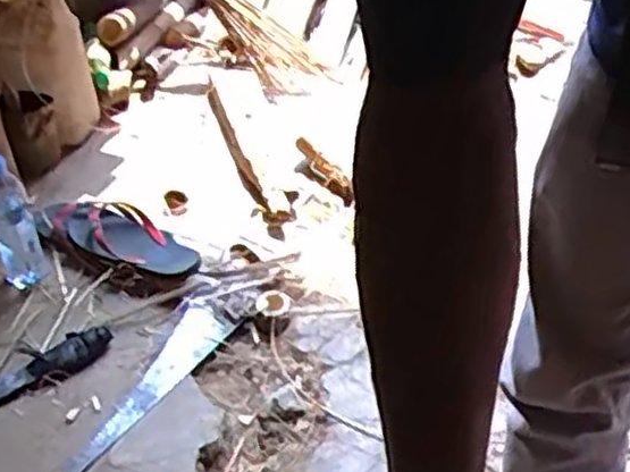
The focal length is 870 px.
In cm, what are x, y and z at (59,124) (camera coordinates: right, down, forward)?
(-49.1, -21.5, 165.2)

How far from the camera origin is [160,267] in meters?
1.374

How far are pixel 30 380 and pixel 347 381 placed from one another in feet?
1.513

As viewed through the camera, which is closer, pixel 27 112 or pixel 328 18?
pixel 27 112

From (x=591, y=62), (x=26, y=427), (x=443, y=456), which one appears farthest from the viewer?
(x=26, y=427)

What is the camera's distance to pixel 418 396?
1.448 feet

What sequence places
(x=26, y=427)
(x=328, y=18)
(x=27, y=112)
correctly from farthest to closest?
1. (x=328, y=18)
2. (x=27, y=112)
3. (x=26, y=427)

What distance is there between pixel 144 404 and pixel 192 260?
0.917ft

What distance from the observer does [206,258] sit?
143.2 centimetres

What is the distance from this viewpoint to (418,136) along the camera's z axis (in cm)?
42.8

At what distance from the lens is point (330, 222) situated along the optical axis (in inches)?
60.47

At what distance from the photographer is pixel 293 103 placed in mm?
1803

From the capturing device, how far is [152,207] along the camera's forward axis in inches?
59.69

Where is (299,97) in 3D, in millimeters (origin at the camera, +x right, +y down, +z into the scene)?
(-34, -294, 1837)

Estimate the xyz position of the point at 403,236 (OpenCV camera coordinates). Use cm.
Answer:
(4.4, 0.0, 43.9)

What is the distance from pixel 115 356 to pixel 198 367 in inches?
4.93

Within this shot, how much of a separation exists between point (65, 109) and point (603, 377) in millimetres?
1231

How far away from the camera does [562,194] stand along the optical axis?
62.7 centimetres

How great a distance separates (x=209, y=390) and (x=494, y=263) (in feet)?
2.949

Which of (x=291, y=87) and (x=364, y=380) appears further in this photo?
(x=291, y=87)

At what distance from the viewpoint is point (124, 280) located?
1.393 metres

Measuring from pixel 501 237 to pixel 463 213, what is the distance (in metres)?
0.022
